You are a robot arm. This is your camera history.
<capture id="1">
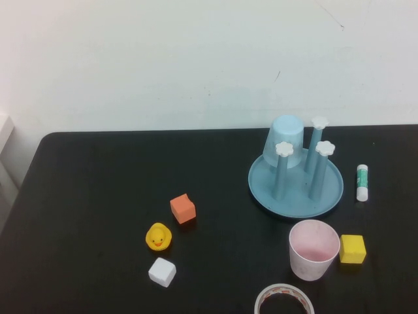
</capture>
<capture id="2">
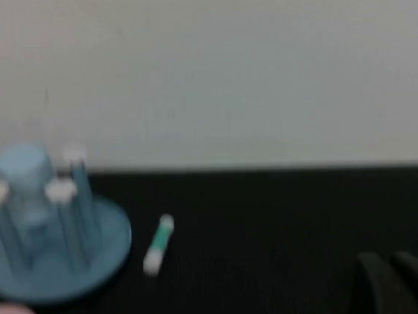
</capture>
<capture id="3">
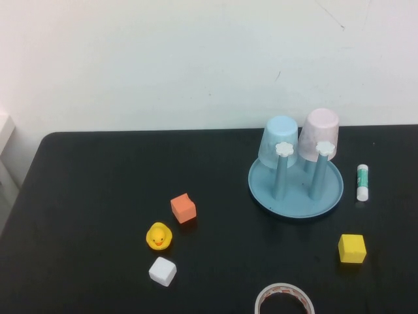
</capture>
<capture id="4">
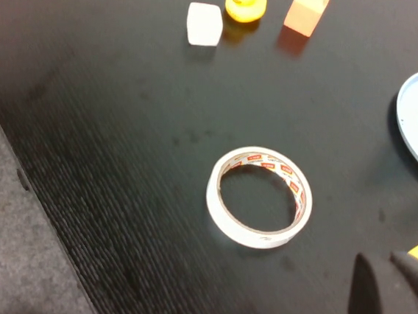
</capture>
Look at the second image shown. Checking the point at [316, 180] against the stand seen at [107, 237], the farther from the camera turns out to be the point at [316, 180].
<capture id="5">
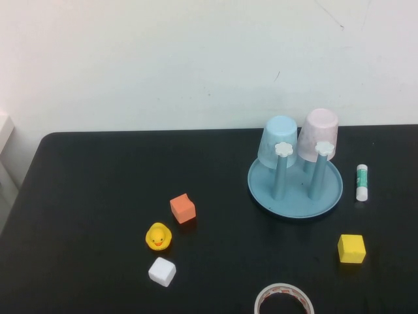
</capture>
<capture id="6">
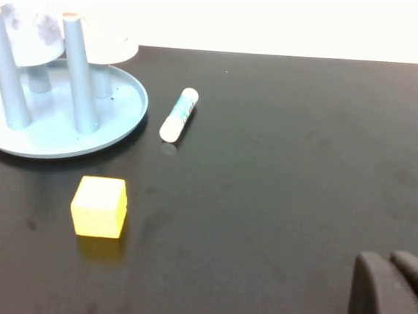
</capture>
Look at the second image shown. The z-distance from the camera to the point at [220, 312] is 46.8 centimetres.
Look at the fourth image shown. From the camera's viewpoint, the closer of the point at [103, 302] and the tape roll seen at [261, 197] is the point at [103, 302].
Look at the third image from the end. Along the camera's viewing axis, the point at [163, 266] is 31.9 centimetres out.
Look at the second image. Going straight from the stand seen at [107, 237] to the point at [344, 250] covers 28.7 centimetres.
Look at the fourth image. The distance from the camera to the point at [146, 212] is 33.9 centimetres.
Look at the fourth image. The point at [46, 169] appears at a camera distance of 34.2 centimetres.
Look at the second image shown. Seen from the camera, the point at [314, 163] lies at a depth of 68.8 centimetres.
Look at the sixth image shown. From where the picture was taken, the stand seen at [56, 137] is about 40.4 centimetres away.
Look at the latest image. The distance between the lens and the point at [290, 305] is 29.2 centimetres.
